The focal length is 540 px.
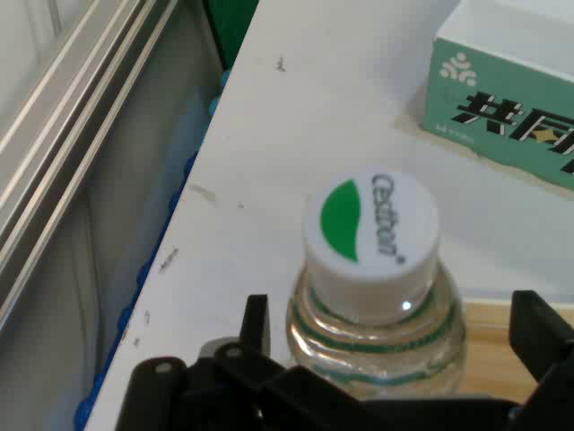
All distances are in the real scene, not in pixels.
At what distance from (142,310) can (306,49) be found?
24.2cm

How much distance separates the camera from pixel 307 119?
0.400 metres

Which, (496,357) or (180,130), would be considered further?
(180,130)

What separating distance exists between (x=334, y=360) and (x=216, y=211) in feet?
0.762

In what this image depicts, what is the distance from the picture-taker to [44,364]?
1.950 feet

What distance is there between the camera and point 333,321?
14.1 cm

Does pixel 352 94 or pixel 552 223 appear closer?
pixel 552 223

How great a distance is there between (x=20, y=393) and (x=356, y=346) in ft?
1.741

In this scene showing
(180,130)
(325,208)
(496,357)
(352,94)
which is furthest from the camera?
(180,130)

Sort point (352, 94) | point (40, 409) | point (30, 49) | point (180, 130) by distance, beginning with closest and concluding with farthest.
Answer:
1. point (352, 94)
2. point (30, 49)
3. point (40, 409)
4. point (180, 130)

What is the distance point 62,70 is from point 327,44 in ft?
0.790

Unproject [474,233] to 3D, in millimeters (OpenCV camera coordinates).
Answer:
(114, 11, 331)

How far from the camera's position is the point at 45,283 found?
1.874ft

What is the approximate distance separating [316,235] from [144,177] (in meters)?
0.654

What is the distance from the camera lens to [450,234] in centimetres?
33.3

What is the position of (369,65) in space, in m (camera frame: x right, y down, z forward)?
(0.064, -0.116, 0.420)

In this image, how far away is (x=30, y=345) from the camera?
1.855 ft

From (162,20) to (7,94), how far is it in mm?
181

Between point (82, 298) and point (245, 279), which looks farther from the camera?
point (82, 298)

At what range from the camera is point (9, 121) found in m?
0.467

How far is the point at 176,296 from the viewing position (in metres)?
0.340

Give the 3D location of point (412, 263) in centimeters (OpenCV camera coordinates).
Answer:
(2.7, 1.1, 11.8)

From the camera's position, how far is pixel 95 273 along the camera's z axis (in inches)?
26.12
